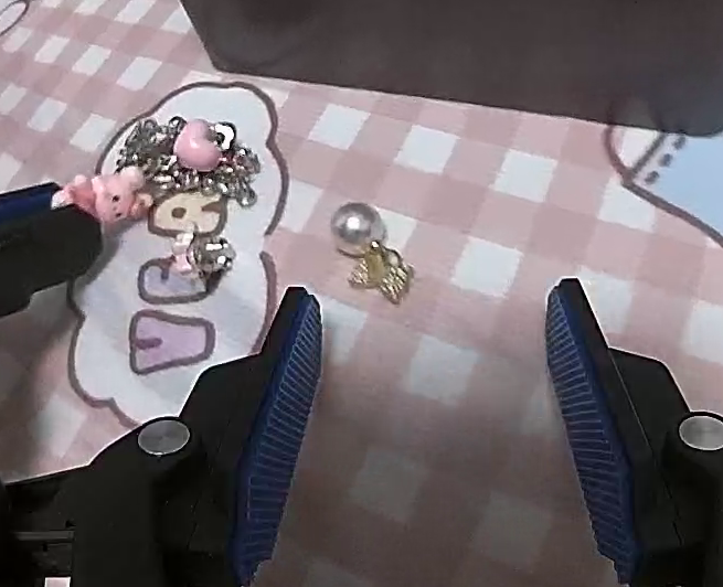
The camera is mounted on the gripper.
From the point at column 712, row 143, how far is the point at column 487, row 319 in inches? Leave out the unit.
2.6
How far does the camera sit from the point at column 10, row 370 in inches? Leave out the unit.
6.2
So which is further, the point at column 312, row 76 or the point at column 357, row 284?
point at column 312, row 76
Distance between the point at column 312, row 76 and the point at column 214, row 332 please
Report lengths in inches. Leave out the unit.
2.9
